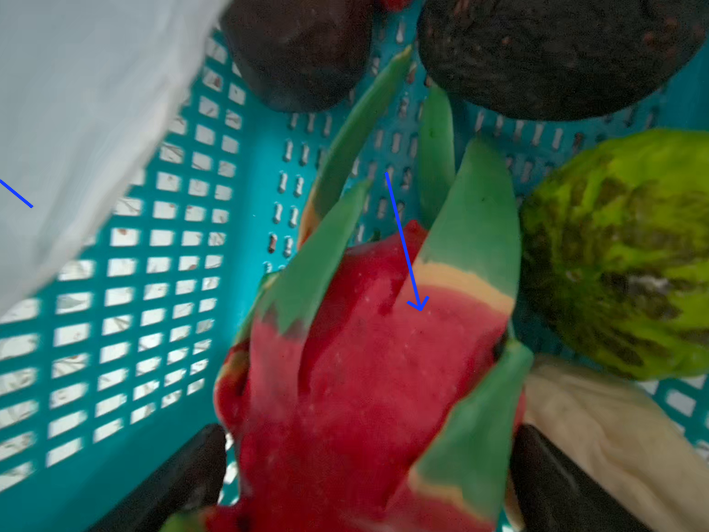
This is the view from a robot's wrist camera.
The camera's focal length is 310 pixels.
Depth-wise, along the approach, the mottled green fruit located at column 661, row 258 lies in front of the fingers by 9 mm.
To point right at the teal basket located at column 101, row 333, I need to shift 109 mm to the left and 8 mm up.
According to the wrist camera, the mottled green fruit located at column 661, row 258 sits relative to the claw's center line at 54 mm up.
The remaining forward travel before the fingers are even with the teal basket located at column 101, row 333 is 41 mm.
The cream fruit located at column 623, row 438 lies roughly 76 mm from the fingertips.
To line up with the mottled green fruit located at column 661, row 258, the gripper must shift right.
